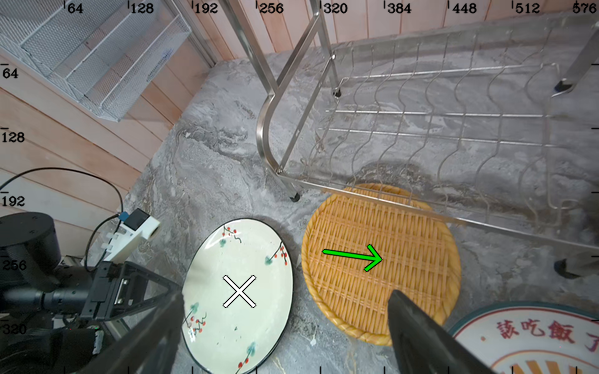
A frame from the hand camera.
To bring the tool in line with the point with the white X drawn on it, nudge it left.
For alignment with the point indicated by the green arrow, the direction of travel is right.
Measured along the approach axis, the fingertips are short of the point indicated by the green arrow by 13.2 cm.
